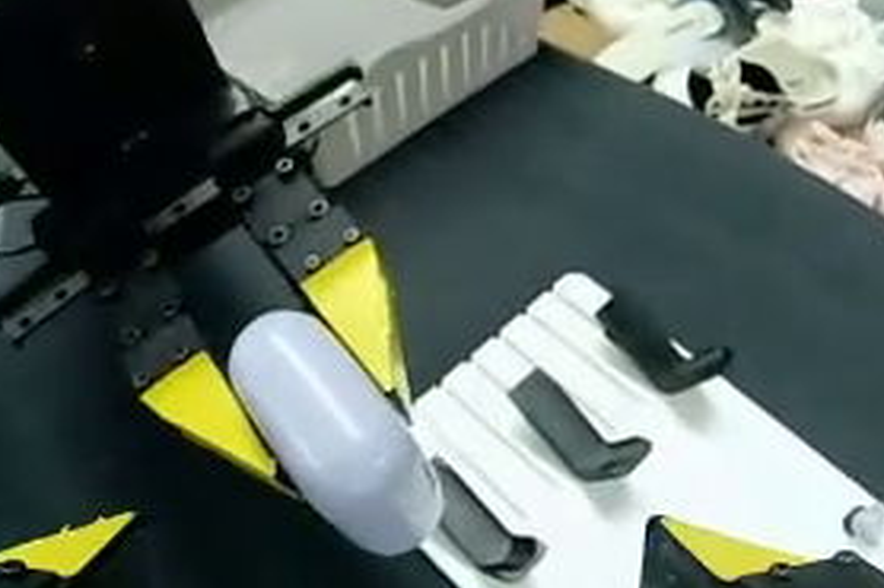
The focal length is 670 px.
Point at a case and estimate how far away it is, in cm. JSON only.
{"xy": [329, 424], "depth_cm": 11.6}
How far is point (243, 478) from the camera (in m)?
0.316
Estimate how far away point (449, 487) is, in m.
0.267
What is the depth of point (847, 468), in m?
0.267
